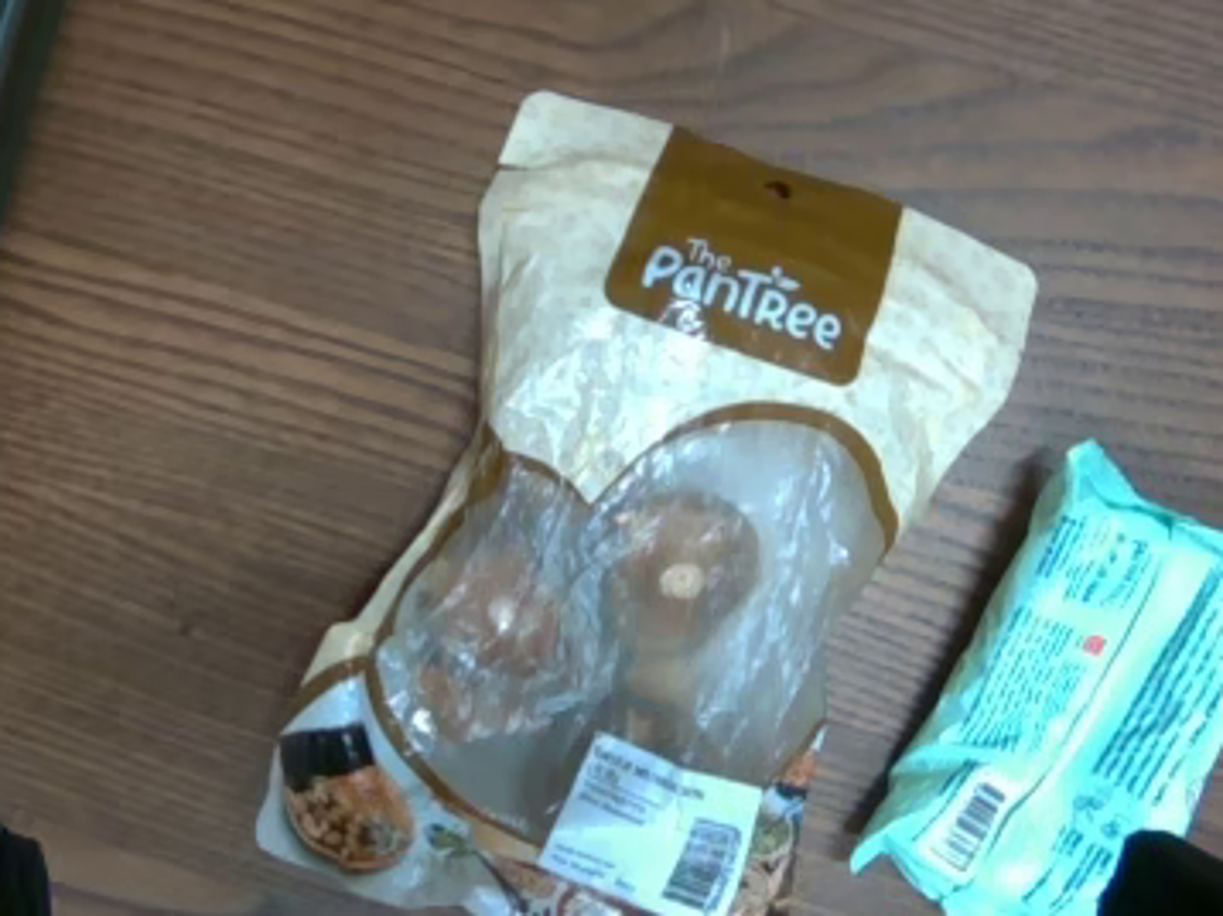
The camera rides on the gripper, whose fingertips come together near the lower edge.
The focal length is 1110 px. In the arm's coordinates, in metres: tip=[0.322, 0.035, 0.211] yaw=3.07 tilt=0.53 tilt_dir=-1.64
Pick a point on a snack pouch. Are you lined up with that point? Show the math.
Snack pouch: pixel (544, 763)
Where the gripper would land: (559, 677)
Offset right in the picture ≈ -0.003 m
Offset up in the picture ≈ -0.022 m
Picture right, in the arm's axes = (cos(yaw), sin(yaw)) = (cos(3.07), sin(3.07)) = (-0.997, 0.072)
Picture up, in the arm's axes = (-sin(yaw), cos(yaw)) = (-0.072, -0.997)
Move = offset right × picture right + offset up × picture up = -0.003 × (-0.997, 0.072) + (-0.022) × (-0.072, -0.997) = (0.005, 0.022) m
Target = tip + move = (0.322, 0.035) + (0.005, 0.022) = (0.327, 0.057) m
Distance to move = √(0.005² + 0.022²) = 0.023 m
Lined up (within 0.02 m)? 0.023 ≥ 0.02, so no
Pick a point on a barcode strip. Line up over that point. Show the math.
Barcode strip: pixel (698, 883)
Where the gripper would land: (559, 677)
Offset right in the picture ≈ 0.035 m
Offset up in the picture ≈ -0.052 m
Picture right, in the arm's axes = (cos(yaw), sin(yaw)) = (cos(3.07), sin(3.07)) = (-0.997, 0.072)
Picture up, in the arm's axes = (-sin(yaw), cos(yaw)) = (-0.072, -0.997)
Move = offset right × picture right + offset up × picture up = 0.035 × (-0.997, 0.072) + (-0.052) × (-0.072, -0.997) = (-0.031, 0.054) m
Target = tip + move = (0.322, 0.035) + (-0.031, 0.054) = (0.291, 0.089) m
Distance to move = √((-0.031)² + 0.054²) = 0.062 m
Lined up before moving (within 0.02 m)? 0.062 ≥ 0.02, so no
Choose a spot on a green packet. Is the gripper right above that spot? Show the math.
Green packet: pixel (1152, 616)
Where the gripper would land: (559, 677)
Offset right in the picture ≈ 0.152 m
Offset up in the picture ≈ 0.015 m
Picture right, in the arm's axes = (cos(yaw), sin(yaw)) = (cos(3.07), sin(3.07)) = (-0.997, 0.072)
Picture up, in the arm's axes = (-sin(yaw), cos(yaw)) = (-0.072, -0.997)
Move = offset right × picture right + offset up × picture up = 0.152 × (-0.997, 0.072) + 0.015 × (-0.072, -0.997) = (-0.153, -0.004) m
Target = tip + move = (0.322, 0.035) + (-0.153, -0.004) = (0.169, 0.031) m
Distance to move = √((-0.153)² + (-0.004)²) = 0.153 m
Lined up (within 0.02 m)? 0.153 ≥ 0.02, so no
